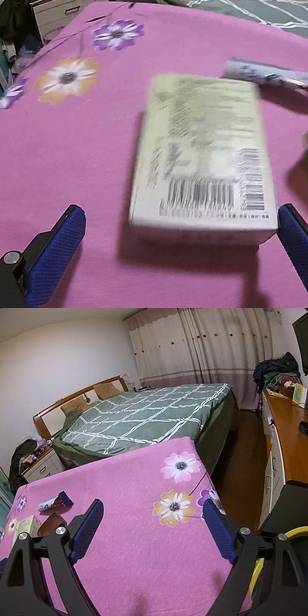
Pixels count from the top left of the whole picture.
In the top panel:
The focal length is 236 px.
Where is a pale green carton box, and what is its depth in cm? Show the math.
Pixel: (202, 156)
Edge pixels: (135, 153), (269, 165)
Size in pixels = sqrt((269 - 135)^2 + (165 - 153)^2) = 135 px
Actual size: about 7.4 cm
Distance from the camera = focal length * actual size / size in pixels = 236 * 7.4 / 135 = 12.9 cm
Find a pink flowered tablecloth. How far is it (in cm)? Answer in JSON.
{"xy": [26, 198], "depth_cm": 13.6}
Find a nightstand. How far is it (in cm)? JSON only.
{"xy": [65, 5], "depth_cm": 134.0}
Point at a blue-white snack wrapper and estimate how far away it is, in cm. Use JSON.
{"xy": [287, 81], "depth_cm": 19.5}
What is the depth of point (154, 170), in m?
0.120
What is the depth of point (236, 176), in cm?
11.8
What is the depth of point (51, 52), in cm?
24.9
